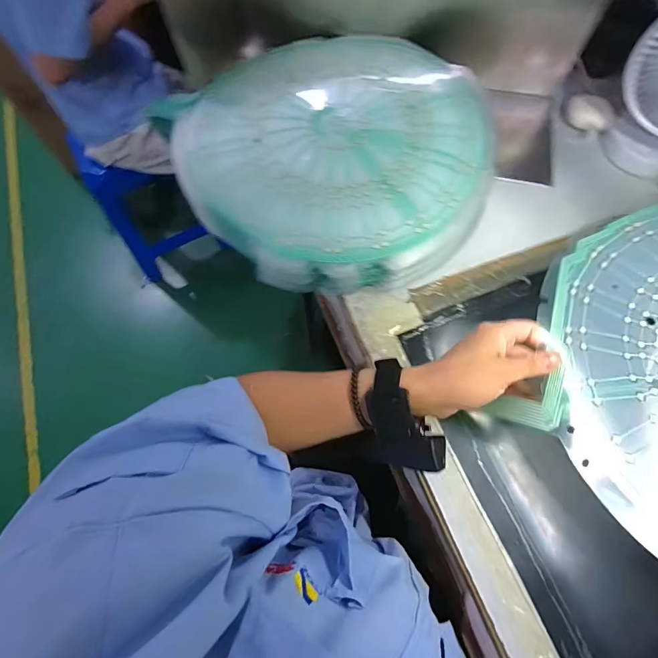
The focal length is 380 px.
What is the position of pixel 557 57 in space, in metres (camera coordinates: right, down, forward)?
(0.304, -0.361, 0.505)

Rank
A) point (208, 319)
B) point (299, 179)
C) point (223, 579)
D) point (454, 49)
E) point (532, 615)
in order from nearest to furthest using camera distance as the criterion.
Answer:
point (223, 579) < point (532, 615) < point (299, 179) < point (454, 49) < point (208, 319)

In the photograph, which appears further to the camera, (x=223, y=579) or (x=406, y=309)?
(x=406, y=309)

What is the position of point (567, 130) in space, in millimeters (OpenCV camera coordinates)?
(330, -276, 525)

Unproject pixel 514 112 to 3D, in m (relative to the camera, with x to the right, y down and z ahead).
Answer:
(0.268, -0.313, 0.547)

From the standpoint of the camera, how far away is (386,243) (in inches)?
15.78

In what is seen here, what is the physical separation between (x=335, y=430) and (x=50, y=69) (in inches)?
36.42

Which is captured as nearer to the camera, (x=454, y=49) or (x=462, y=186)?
(x=462, y=186)

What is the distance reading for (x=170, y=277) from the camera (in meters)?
1.378

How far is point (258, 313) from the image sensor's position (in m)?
1.216

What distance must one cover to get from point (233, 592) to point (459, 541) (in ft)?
0.812

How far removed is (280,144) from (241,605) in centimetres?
42.4

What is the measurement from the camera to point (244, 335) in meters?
1.210

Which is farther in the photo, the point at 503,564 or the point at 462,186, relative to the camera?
the point at 462,186

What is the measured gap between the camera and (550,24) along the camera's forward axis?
1.593 feet

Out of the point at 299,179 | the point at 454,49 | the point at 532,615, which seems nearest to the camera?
the point at 532,615

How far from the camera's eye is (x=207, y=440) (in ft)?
0.864

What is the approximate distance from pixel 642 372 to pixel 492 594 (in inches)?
9.06

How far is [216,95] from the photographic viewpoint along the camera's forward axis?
1.543ft

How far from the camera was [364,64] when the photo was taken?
0.480 m

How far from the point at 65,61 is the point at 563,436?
3.471 ft

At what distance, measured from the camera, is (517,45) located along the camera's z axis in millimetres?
512

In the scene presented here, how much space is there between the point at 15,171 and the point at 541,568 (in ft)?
7.241
